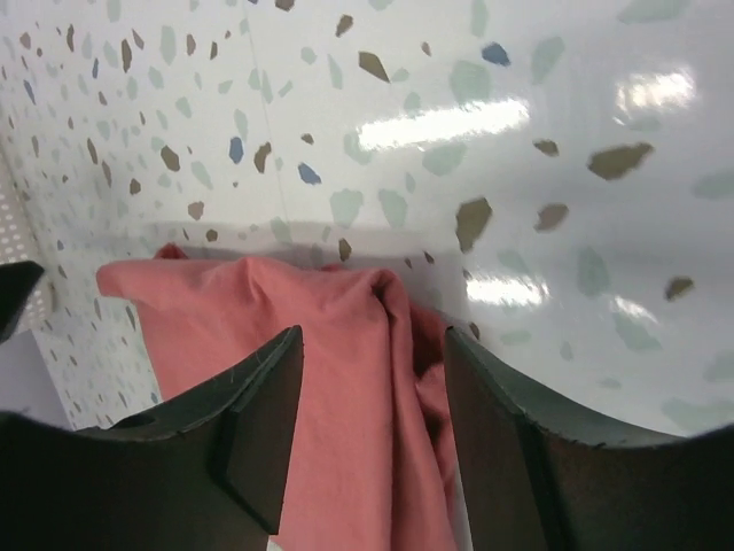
- Depth of the spot at pixel (57, 23) minus depth of the spot at pixel (202, 297)?
- about 0.079 m
- Looking at this photo, what's the depth of the spot at pixel (439, 419)?
- about 0.203 m
- Is the spot at pixel (482, 215) at less than 0.28 m from the camera? Yes or no?
- yes
